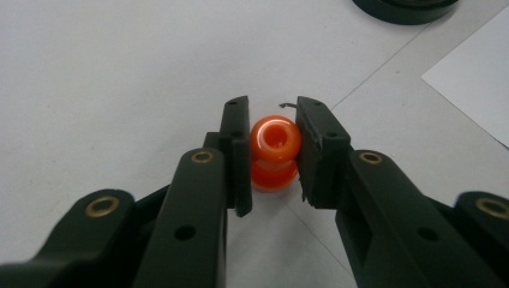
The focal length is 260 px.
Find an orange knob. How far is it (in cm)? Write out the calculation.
Position in the image: (274, 132)
Edge pixels: (275, 115), (275, 191)
Span in the image = 191 - 115 = 76 px
Actual span ≈ 3.2 cm
Depth = focal length × actual span / span in the image = 260 × 3.2 / 76 = 10.9 cm
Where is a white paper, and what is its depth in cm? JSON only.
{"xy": [468, 77], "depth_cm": 13.7}
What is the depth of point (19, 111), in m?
0.132
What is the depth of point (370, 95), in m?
0.134
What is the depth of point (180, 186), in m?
0.065
